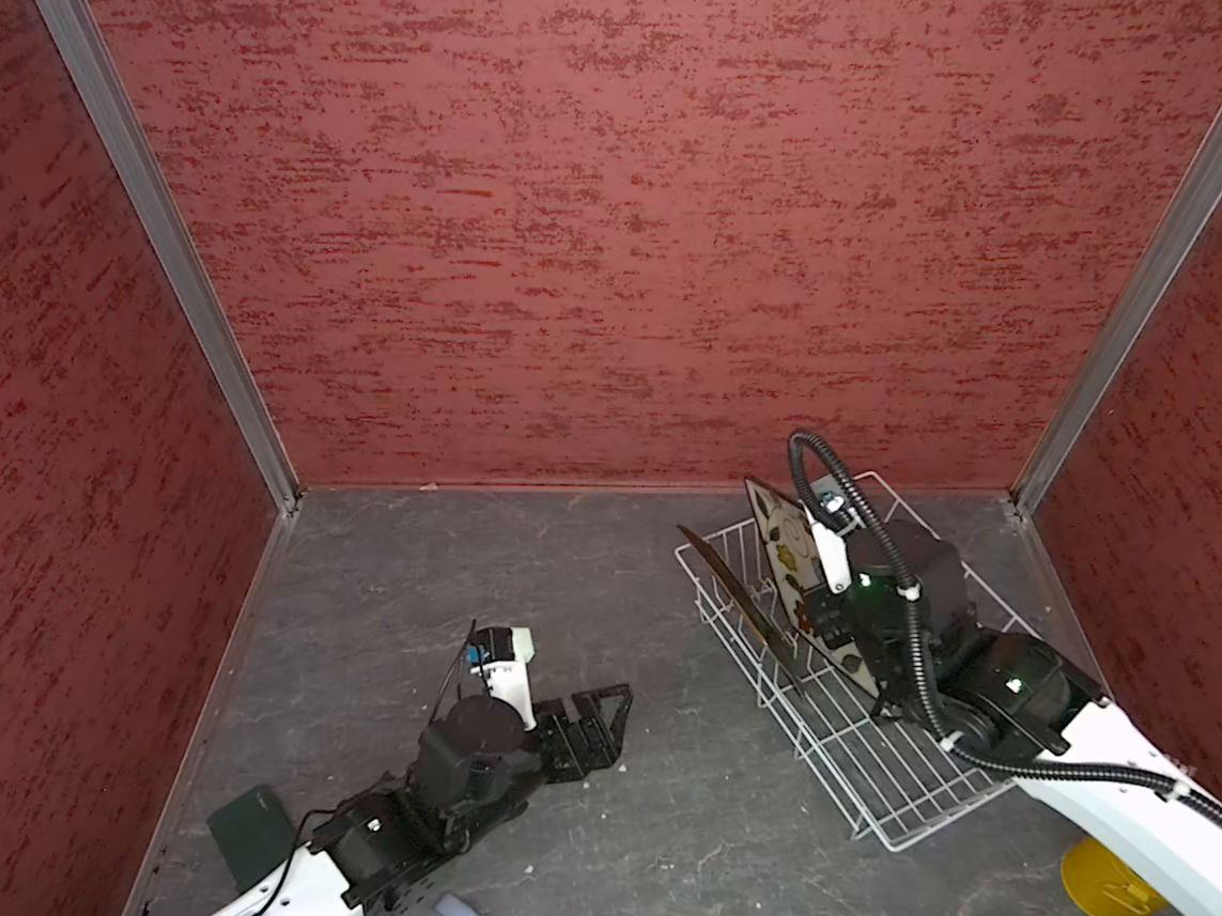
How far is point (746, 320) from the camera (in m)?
1.037
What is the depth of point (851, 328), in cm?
105.0
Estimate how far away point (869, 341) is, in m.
1.065
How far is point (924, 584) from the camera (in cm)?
48.2
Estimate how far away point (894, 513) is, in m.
1.099
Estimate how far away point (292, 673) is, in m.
1.030
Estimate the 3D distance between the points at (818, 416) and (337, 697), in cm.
79.4
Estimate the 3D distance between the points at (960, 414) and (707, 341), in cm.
41.7
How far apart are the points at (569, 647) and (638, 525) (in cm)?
25.8
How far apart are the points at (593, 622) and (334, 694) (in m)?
0.357
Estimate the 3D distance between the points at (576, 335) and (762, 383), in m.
0.278
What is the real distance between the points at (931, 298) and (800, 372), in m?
0.191
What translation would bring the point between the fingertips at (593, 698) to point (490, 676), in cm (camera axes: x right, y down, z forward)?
-8.7, -3.4, -8.5
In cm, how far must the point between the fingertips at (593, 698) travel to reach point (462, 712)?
21.0
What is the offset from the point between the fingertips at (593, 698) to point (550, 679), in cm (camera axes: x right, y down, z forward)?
-6.9, 2.1, 27.1
